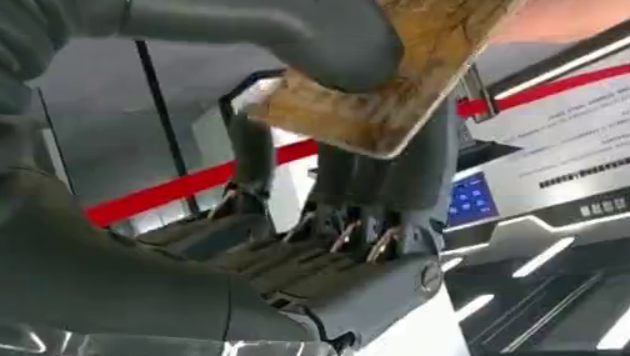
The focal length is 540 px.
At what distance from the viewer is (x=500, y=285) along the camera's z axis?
716.2cm

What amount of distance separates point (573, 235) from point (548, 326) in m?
2.480

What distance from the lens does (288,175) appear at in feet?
11.715

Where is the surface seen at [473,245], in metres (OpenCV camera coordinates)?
(2.517, 1.078, 8.375)

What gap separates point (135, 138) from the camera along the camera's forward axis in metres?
4.118

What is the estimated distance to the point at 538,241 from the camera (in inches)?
310.46

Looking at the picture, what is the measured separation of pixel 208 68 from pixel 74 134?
104.3 centimetres

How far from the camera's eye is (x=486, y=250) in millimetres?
8168

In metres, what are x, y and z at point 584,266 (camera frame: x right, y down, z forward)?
(3.575, 1.193, 6.775)

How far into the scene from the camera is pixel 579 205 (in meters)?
7.459

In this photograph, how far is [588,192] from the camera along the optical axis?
728.4cm

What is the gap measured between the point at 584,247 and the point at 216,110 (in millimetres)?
5861

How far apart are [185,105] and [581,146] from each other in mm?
5700

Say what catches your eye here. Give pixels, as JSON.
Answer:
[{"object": "worn yellowish card", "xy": [419, 43]}]

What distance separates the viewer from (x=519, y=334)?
18.672 feet
